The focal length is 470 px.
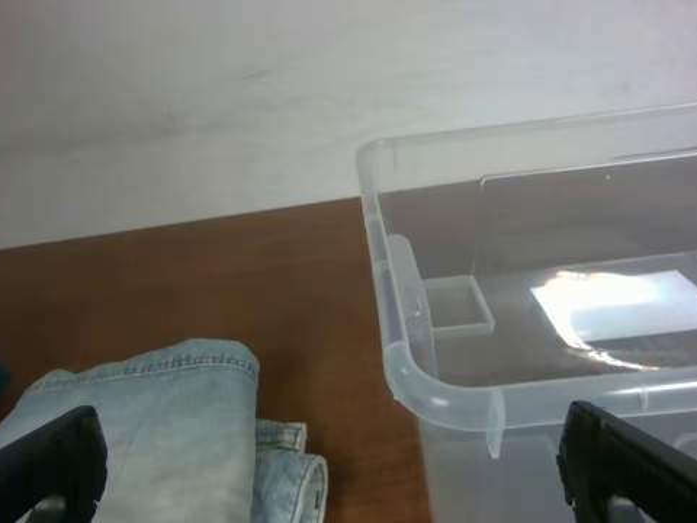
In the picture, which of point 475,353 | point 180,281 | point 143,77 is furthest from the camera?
point 143,77

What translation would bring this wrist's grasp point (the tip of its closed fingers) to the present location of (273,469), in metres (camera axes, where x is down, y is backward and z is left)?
(0.076, -0.153, 0.037)

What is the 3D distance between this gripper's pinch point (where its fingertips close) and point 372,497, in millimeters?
196

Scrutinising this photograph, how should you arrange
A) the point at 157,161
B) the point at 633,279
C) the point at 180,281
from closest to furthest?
the point at 633,279 < the point at 180,281 < the point at 157,161

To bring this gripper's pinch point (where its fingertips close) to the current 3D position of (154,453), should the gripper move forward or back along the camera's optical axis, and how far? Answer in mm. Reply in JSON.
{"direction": "forward", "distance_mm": 163}

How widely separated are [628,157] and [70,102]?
572 millimetres

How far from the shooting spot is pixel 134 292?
48.0 centimetres

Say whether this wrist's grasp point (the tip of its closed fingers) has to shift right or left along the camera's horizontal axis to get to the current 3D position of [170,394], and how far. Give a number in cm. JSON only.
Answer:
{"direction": "left", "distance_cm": 10.4}

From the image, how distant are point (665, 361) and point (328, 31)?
45.1 centimetres

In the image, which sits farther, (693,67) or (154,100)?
(693,67)

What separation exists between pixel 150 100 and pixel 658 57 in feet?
2.004

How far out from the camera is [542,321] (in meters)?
0.370

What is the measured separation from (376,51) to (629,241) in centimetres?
33.4

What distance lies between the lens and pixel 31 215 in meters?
0.591

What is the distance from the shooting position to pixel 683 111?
35.1 centimetres

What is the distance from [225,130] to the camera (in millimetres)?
566

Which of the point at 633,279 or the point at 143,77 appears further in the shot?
the point at 143,77

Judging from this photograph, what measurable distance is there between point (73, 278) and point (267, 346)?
285mm

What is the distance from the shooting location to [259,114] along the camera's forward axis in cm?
56.1

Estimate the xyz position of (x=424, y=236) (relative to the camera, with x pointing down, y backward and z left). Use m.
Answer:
(-0.020, -0.384, -0.061)

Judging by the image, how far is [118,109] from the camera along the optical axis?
1.783ft

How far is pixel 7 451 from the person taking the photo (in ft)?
0.235

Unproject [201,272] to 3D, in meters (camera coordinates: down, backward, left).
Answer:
(0.012, -0.500, 0.158)

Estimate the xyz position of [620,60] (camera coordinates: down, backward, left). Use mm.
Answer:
(-243, -573, -329)

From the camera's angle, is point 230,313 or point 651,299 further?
point 230,313

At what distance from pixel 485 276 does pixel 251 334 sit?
0.693 ft

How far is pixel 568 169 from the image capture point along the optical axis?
0.366 m
